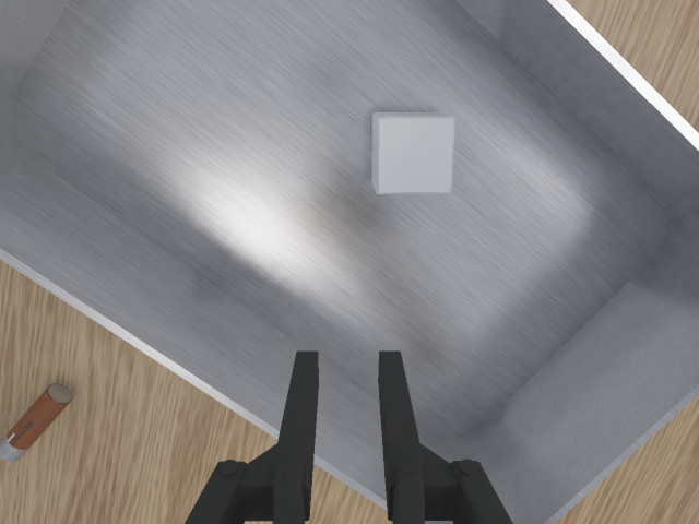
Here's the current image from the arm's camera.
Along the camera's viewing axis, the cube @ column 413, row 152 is 0.237 meters out.
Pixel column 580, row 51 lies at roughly 0.193 meters from the camera.
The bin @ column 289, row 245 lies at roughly 0.283 meters from the camera.
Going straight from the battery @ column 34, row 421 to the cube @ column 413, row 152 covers 0.246 meters.
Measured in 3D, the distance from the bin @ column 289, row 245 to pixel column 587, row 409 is 0.164 meters.
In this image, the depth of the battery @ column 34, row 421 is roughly 0.298 meters.
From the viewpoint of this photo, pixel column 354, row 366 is 0.305 meters away.
